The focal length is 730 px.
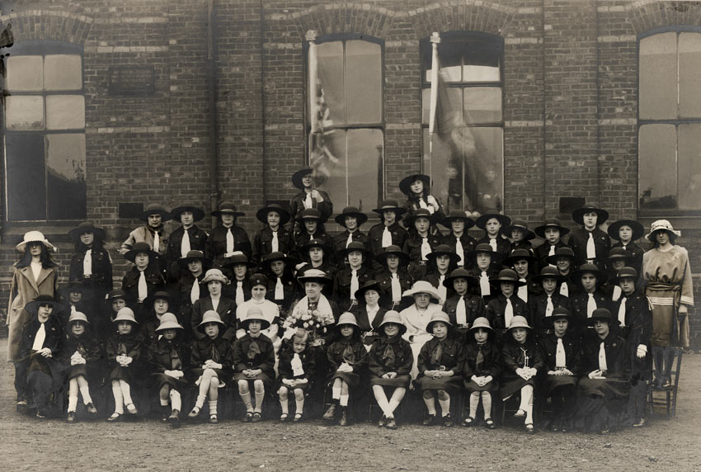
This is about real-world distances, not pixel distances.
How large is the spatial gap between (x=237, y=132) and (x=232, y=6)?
1.75 metres

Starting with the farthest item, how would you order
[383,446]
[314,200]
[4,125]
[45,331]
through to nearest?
[4,125], [314,200], [45,331], [383,446]

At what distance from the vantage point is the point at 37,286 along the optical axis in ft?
24.2

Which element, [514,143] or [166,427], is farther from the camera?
[514,143]

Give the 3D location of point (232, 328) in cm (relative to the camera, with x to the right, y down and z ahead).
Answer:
(-118, 92, 726)

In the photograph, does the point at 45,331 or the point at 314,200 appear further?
the point at 314,200

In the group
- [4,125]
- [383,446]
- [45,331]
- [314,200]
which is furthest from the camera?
[4,125]

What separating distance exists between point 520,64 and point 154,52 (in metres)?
5.08

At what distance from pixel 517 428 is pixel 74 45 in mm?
7984

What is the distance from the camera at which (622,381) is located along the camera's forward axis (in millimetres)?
6570

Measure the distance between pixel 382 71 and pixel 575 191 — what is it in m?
3.13

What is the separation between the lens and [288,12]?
10.1 metres

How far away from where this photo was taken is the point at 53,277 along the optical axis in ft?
24.5

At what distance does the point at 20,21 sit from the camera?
10219 millimetres

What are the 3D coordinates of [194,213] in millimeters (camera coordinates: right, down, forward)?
(-1837, -267, 8523)

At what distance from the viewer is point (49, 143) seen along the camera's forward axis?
10.5m

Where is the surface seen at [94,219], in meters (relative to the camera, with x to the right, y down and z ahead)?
(-3.64, -0.23, 10.32)

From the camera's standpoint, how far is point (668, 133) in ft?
32.7

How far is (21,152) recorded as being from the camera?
10500 millimetres

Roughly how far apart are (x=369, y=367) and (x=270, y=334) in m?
1.07

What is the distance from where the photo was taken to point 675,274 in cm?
750

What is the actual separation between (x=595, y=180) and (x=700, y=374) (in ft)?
9.29

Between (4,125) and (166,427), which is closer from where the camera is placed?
(166,427)
